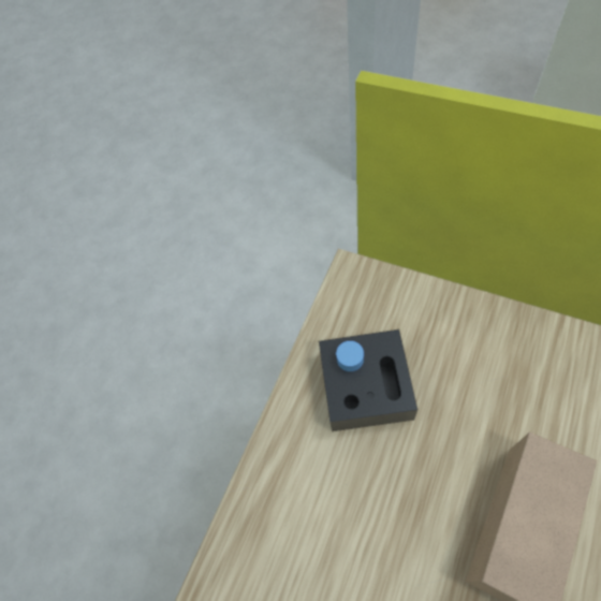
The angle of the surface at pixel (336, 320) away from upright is 90 deg.
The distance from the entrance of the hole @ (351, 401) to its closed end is 1 inch.
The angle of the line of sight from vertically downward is 29 deg.
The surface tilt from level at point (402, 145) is 90 deg.
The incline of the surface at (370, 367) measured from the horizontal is 0 deg.
